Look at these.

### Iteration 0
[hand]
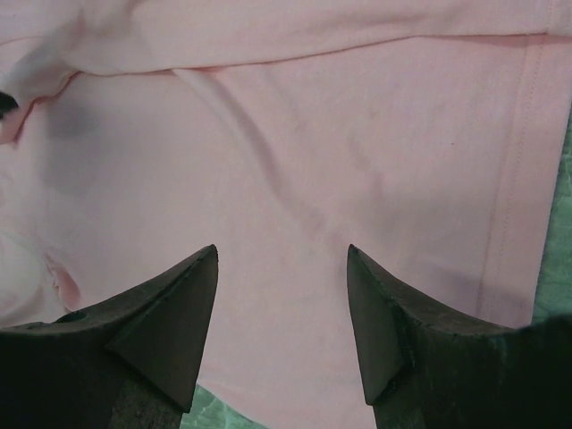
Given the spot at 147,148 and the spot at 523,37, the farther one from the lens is the spot at 147,148.

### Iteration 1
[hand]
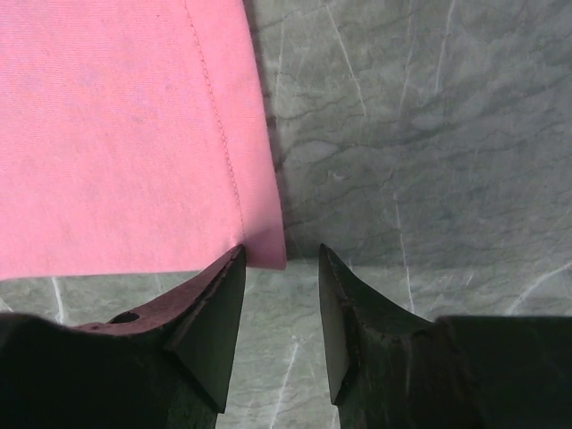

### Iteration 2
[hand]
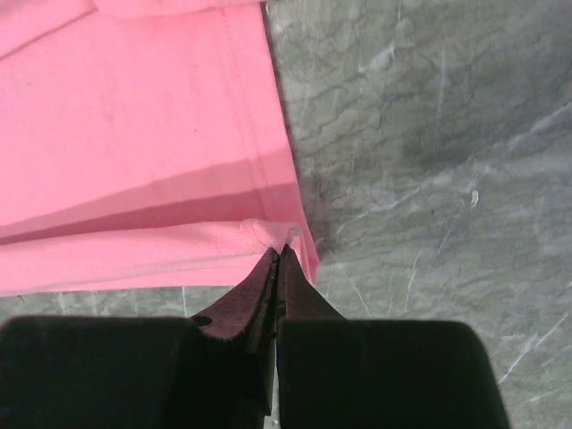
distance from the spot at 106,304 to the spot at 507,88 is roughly 11.6 inches
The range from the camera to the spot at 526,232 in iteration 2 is 7.2 inches.
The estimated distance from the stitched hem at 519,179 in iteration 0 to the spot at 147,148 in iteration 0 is 10.7 inches.

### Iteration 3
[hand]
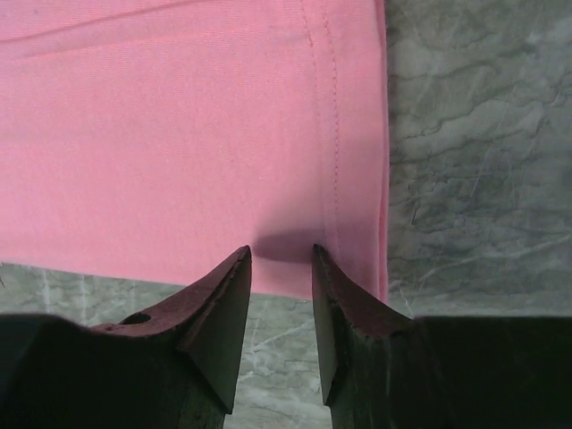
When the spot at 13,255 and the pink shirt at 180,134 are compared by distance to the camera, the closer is the pink shirt at 180,134.
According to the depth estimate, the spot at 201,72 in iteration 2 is 6.6 inches from the camera.

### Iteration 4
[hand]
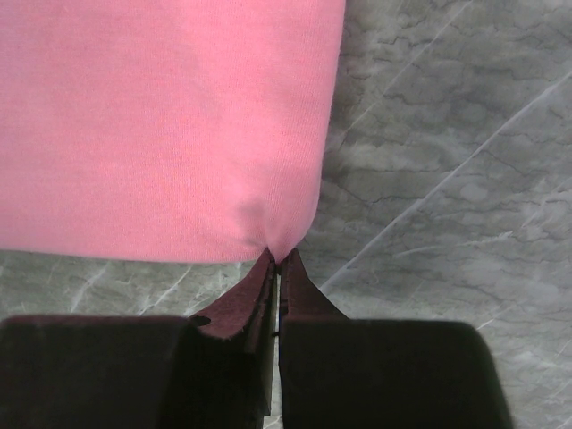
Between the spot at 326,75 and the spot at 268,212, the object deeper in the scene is the spot at 268,212.
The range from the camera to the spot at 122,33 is 4.2 inches.
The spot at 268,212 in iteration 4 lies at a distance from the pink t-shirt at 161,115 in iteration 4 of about 2.0 inches.
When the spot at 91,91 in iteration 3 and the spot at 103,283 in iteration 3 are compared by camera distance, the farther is the spot at 103,283 in iteration 3.
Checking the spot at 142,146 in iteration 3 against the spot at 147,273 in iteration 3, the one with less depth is the spot at 142,146 in iteration 3.
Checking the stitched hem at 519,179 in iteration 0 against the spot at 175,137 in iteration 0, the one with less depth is the stitched hem at 519,179 in iteration 0.
